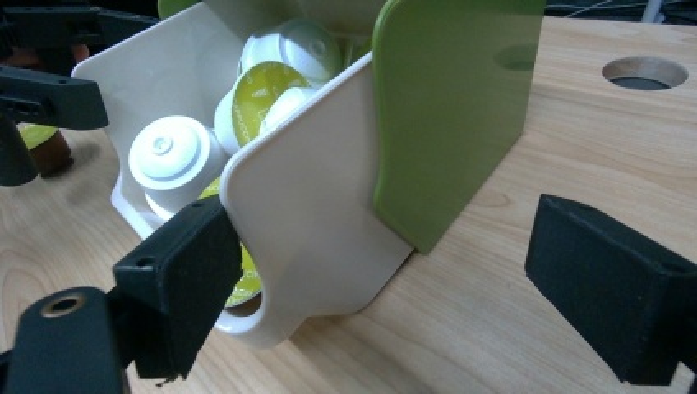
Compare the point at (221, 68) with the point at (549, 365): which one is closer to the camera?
the point at (549, 365)
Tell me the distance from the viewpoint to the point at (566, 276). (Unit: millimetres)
around 83 mm
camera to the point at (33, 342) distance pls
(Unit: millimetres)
around 48 mm
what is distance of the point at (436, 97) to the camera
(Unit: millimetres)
around 131 mm
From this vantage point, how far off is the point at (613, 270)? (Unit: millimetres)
around 70 mm
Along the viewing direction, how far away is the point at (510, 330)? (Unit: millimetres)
around 153 mm
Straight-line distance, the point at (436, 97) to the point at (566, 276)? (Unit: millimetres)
around 76 mm
